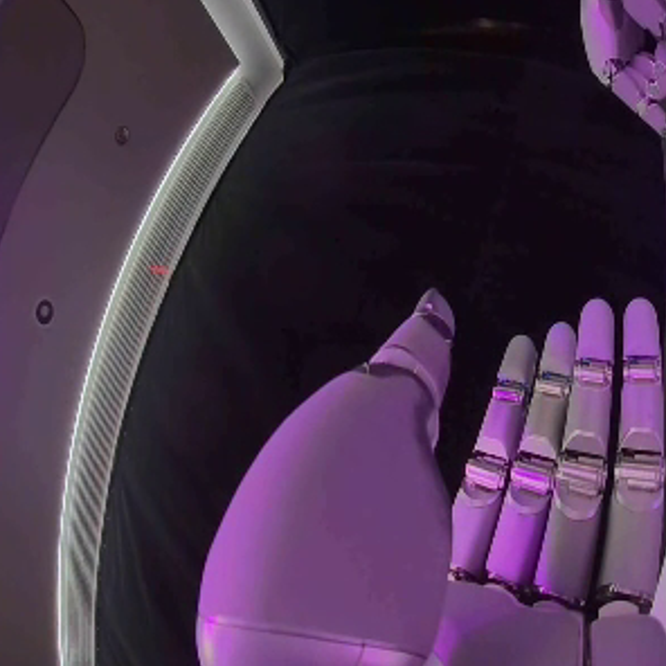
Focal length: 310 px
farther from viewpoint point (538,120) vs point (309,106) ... Point (309,106).
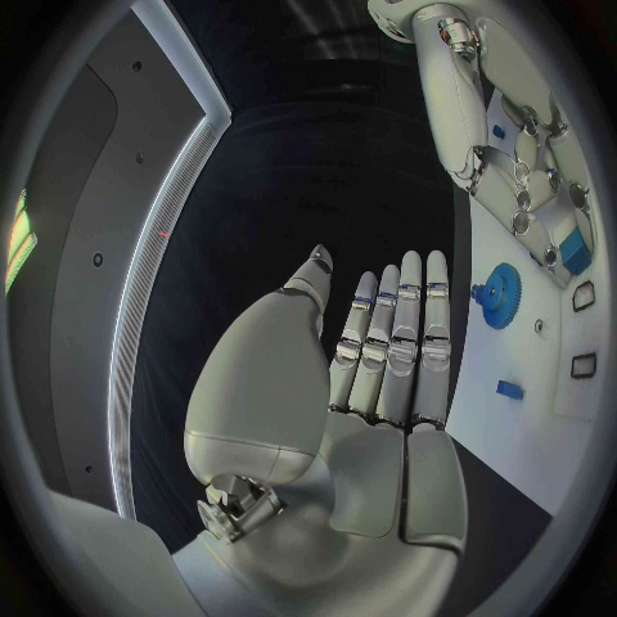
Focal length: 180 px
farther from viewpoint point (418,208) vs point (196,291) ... Point (196,291).
